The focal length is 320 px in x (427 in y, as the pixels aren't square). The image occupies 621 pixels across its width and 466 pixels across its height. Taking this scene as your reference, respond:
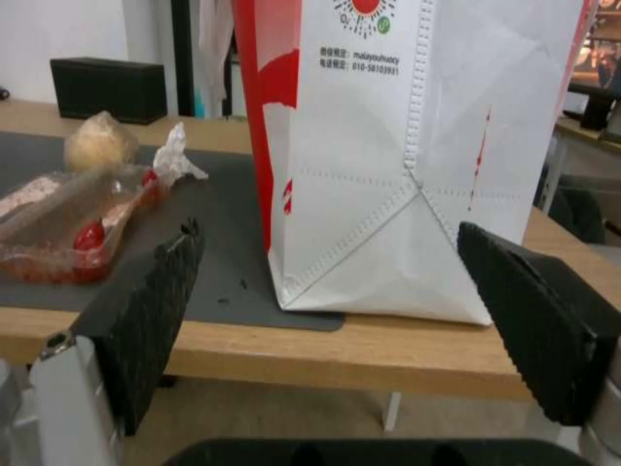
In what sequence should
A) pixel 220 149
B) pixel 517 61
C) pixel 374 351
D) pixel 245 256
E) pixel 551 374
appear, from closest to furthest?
pixel 551 374, pixel 517 61, pixel 374 351, pixel 245 256, pixel 220 149

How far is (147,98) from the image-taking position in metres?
0.736

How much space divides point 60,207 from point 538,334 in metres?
0.420

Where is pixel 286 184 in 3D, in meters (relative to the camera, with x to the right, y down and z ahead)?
(-0.020, -0.030, 0.256)

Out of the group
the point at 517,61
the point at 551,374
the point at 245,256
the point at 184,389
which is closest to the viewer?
the point at 551,374

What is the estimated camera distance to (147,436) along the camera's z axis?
105.7 centimetres

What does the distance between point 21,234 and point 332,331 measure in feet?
0.964

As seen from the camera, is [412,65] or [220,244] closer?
[412,65]

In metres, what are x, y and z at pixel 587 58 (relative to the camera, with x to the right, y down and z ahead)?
(1.017, -0.484, 1.153)

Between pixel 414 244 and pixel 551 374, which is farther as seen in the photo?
pixel 414 244

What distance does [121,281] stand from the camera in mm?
85

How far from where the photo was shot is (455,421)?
120.9 centimetres

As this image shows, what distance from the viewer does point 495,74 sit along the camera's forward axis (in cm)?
22.3

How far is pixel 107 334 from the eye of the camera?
6.9 centimetres

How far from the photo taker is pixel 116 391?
0.236ft

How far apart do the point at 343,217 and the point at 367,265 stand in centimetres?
3.8

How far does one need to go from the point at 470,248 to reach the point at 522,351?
0.034 m

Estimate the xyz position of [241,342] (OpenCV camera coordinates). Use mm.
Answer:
(-58, 68, 261)

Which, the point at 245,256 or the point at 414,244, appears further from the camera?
the point at 245,256

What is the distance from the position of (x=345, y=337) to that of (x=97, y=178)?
35.0 cm

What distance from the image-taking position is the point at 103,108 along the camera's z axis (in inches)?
28.64

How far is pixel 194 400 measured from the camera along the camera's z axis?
1.175 meters

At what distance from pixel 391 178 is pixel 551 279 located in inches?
6.59
